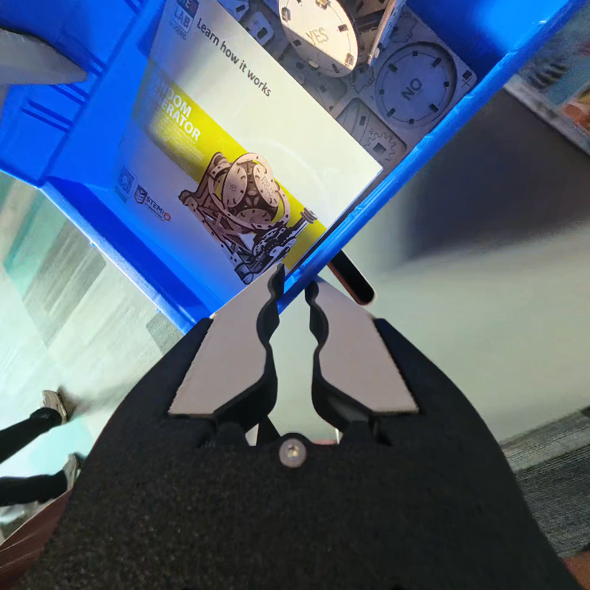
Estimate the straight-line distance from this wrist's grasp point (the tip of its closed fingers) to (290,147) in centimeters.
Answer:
8.9

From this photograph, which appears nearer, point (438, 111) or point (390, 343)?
point (390, 343)

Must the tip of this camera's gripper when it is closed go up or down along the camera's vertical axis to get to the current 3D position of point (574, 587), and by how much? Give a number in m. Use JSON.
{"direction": "down", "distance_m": 0.060}

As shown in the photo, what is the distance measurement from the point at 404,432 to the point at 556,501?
1263 mm

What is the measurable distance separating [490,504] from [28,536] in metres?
0.609

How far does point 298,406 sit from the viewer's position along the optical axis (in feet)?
0.878

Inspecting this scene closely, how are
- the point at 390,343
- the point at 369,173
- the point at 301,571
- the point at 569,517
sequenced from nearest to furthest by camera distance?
the point at 301,571
the point at 390,343
the point at 369,173
the point at 569,517

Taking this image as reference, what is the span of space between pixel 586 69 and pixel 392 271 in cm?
17.7

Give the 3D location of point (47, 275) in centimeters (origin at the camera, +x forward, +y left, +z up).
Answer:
(172.2, 172.2, 13.8)

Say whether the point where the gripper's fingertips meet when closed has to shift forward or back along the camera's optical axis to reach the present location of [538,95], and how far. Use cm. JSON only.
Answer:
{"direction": "forward", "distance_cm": 2.3}

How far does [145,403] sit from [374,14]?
0.722 ft

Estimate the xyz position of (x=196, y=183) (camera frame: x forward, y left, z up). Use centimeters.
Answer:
(19.7, 7.8, 8.9)

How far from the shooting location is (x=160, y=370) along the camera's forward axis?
2.93 inches

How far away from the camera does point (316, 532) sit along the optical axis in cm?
4.1

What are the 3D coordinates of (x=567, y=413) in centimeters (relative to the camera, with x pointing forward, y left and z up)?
(18.6, -20.4, -8.9)

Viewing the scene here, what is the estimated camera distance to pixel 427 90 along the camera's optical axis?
0.166 metres

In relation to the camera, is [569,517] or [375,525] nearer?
[375,525]

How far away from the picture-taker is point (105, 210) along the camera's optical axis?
0.211m

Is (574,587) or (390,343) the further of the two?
(390,343)

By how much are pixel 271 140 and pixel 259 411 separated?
17.2 centimetres

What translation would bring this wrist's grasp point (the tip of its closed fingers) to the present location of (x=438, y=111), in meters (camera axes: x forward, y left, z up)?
(0.015, -0.098, 0.111)

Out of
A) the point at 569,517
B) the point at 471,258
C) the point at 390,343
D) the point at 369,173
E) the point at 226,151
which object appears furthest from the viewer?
the point at 569,517

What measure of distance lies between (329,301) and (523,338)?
0.188 m

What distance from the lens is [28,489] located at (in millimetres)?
1430

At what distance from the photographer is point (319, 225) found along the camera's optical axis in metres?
0.180

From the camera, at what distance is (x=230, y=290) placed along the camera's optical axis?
22.1 cm

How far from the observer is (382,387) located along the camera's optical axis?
70mm
